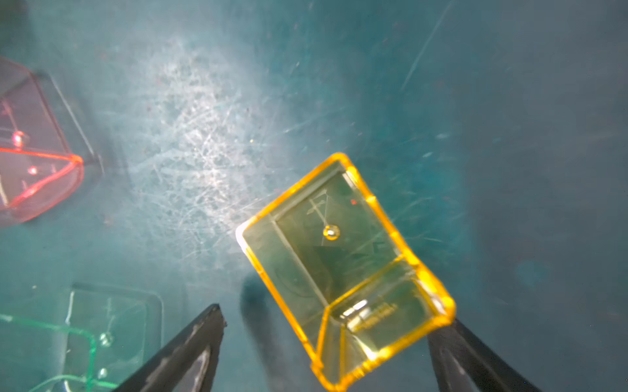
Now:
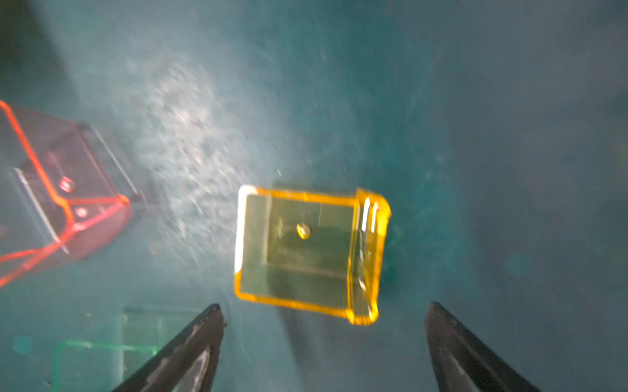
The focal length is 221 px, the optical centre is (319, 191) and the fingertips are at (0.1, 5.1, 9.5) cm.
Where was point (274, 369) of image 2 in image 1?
[233, 371]
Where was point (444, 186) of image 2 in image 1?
[446, 169]
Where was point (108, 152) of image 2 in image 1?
[65, 104]
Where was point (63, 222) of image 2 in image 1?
[13, 181]
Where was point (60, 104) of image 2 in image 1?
[17, 49]
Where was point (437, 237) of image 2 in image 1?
[434, 230]
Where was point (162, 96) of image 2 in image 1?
[127, 46]
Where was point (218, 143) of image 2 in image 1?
[184, 102]
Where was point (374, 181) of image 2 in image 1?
[362, 157]
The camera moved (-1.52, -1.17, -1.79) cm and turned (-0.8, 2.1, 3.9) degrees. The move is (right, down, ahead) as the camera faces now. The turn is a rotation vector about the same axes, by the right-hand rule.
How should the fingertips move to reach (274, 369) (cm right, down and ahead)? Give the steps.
Same point in image 1: (233, 371)
Lens distortion: small
With the camera's turn undone = (233, 371) rotated by (0.8, -2.1, -3.9) degrees = (237, 374)
Shift in x = 237 - 274 = -37 px
Pixels from centre = 237 - 319 = -82 px
Depth = (focal length · move right - pixels from centre · move ahead) / shift = (221 · (-1.52) - (-82) · (-1.79)) / (-37) = (-335.92 - 146.78) / (-37) = -482.7 / (-37) = 13.0 cm
Right of the camera ≈ -2.7 cm
Down from the camera ≈ 9.8 cm
From the fingertips = (right, down, depth) - fingertips = (-2.7, 9.8, 13.0) - (0.1, 5.1, 9.5) = (-2.8, 4.7, 3.5) cm
Is that point where the fingertips would close? no
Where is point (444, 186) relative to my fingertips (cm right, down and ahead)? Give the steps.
Same point in image 1: (446, 169)
Lens distortion: small
With the camera's turn undone = (446, 169) rotated by (0.8, -2.1, -3.9) degrees = (434, 158)
Shift in y = 158 - 186 = -28 px
Pixels from centre = 158 - 191 = -33 px
Depth = (focal length · move down - pixels from centre · move ahead) / shift = (221 · (-1.17) - (-33) · (-1.79)) / (-28) = (-258.57 - 59.07) / (-28) = -317.64 / (-28) = 11.3 cm
Right of the camera = (x - centre x) · depth / focal length = (444 - 319) · 11.3 / 221 = 6.4 cm
Down from the camera = (y - centre y) · depth / focal length = (186 - 191) · 11.3 / 221 = -0.3 cm
From the fingertips = (right, down, depth) - fingertips = (6.4, -0.3, 11.3) - (0.1, 5.1, 9.5) = (6.3, -5.4, 1.8) cm
Is that point where the fingertips would close? no
